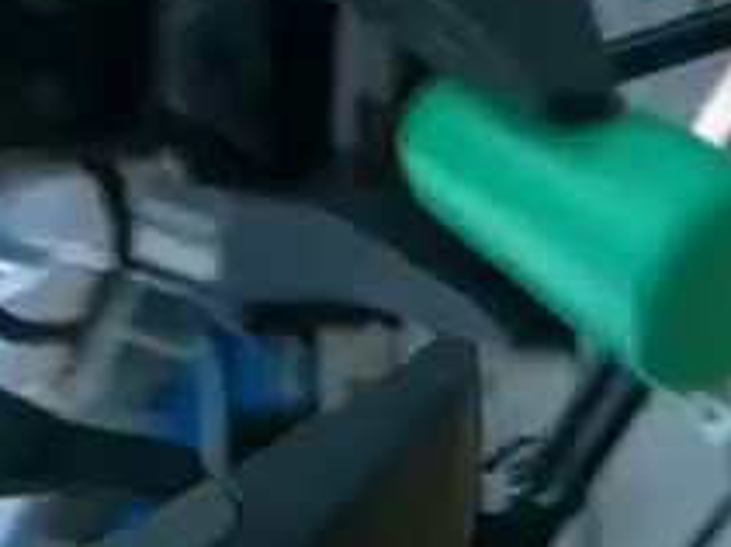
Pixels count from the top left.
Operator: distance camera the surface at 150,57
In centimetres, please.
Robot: 21.8 cm
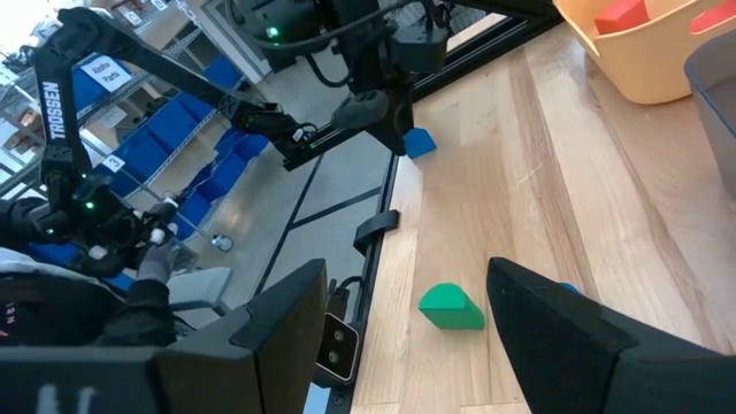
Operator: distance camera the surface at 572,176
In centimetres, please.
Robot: 30.1 cm
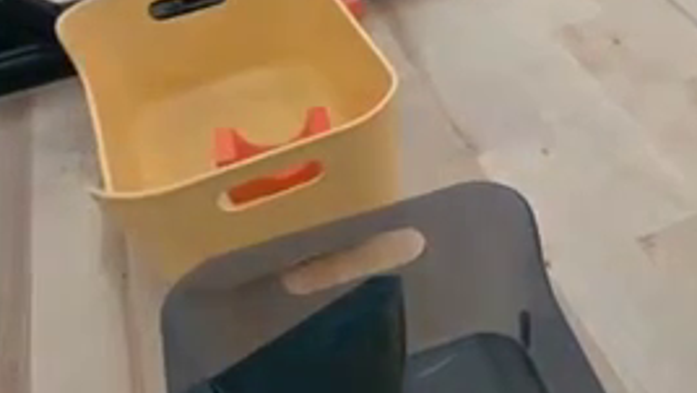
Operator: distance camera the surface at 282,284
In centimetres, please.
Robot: 33.5 cm
